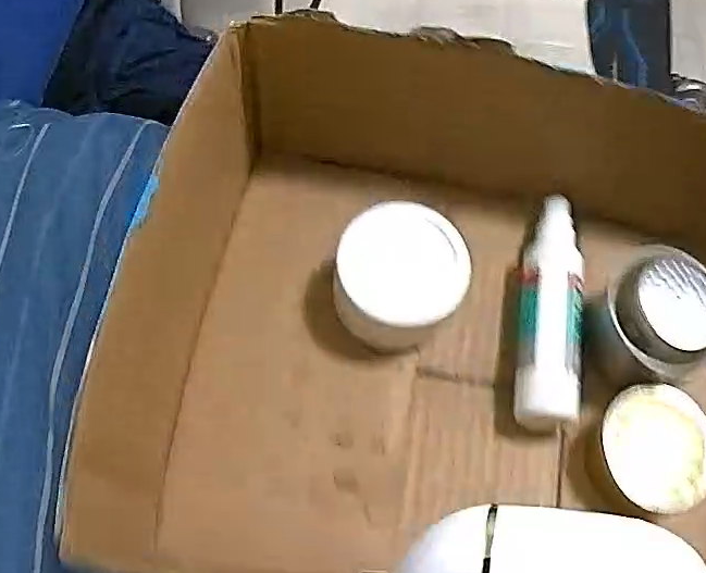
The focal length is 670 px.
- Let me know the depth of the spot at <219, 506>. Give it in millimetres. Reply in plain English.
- From the lens, the spot at <219, 506> is about 318 millimetres away.
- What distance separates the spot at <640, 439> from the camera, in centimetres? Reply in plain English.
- The spot at <640, 439> appears at a camera distance of 30.7 centimetres.
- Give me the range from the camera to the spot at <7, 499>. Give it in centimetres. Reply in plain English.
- Looking through the camera, the spot at <7, 499> is about 31.8 centimetres away.
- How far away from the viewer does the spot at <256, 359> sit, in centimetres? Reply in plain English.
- From where the picture was taken, the spot at <256, 359> is about 35.1 centimetres away.
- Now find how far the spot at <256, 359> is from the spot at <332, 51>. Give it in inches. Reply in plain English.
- The estimated distance from the spot at <256, 359> to the spot at <332, 51> is 6.4 inches.
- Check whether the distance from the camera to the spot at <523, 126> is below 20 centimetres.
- no
